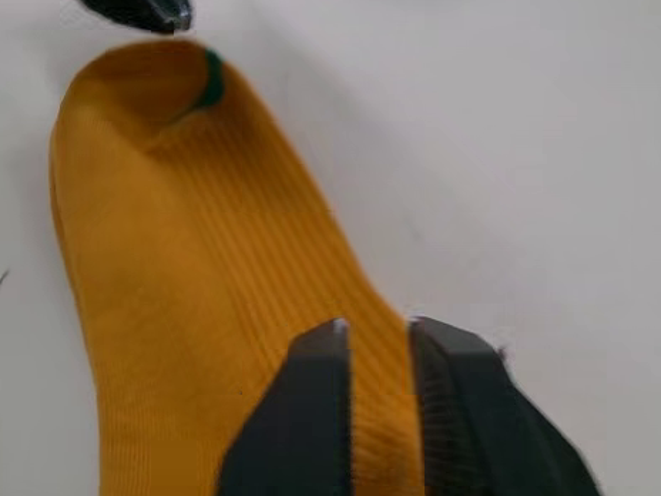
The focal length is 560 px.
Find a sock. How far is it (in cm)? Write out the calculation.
Pixel: (205, 248)
Opposite edges: (89, 356), (400, 318)
Span in pixels = √((400 - 89)² + (356 - 318)²) = 313 px
Actual span ≈ 8.1 cm
Depth = focal length × actual span / span in pixels = 560 × 8.1 / 313 = 14.5 cm
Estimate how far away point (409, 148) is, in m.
0.19
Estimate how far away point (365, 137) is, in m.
0.20
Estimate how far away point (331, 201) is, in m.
0.18
